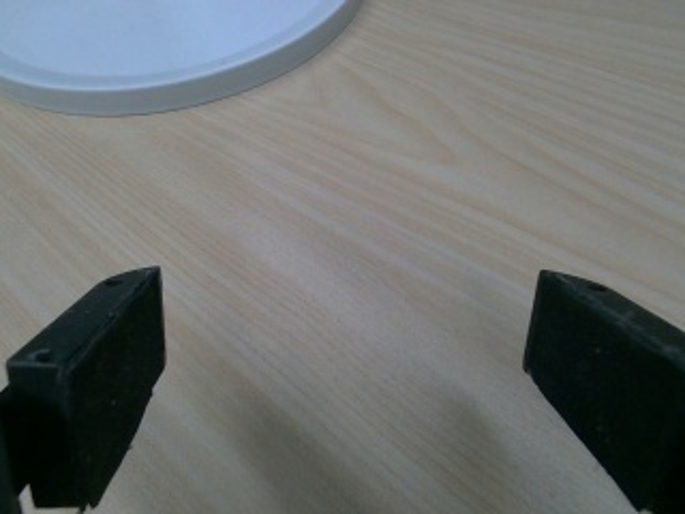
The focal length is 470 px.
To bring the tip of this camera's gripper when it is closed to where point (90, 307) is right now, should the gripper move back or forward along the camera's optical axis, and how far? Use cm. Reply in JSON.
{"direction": "back", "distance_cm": 4.0}

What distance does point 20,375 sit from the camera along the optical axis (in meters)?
0.06

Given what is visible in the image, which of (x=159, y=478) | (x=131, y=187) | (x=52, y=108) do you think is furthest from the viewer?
(x=52, y=108)

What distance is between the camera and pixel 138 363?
0.08m

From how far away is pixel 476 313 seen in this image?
0.449 ft

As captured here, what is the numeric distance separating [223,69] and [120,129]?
47 mm

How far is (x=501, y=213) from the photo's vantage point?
15.7cm

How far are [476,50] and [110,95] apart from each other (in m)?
0.15

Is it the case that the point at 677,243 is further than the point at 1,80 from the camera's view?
No

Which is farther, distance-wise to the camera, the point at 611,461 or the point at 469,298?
the point at 469,298

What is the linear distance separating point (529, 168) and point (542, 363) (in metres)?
0.10

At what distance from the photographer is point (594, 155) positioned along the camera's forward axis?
0.17 m

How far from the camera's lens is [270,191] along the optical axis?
6.31 inches

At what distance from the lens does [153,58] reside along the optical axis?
7.33 inches

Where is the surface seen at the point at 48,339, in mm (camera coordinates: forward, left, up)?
(64, 43, -12)

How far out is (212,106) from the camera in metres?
0.18

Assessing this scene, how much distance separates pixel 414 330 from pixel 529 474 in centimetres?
4.4

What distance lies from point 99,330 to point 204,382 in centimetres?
6.1

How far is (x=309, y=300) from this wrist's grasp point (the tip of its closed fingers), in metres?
0.03

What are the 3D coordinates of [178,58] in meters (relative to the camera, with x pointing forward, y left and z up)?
(0.185, 0.068, 0.082)

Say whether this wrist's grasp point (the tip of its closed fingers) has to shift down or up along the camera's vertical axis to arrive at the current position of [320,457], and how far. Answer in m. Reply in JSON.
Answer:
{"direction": "down", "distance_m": 0.043}

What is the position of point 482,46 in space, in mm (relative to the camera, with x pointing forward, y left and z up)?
(209, -60, 92)

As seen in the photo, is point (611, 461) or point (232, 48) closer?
point (611, 461)

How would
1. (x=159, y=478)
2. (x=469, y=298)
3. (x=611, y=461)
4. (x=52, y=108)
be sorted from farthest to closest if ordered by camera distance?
(x=52, y=108) → (x=469, y=298) → (x=159, y=478) → (x=611, y=461)

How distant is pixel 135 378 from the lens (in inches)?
3.03

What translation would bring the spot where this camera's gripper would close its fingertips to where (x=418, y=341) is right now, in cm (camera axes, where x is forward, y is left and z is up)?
(1.9, -2.3, -1.7)
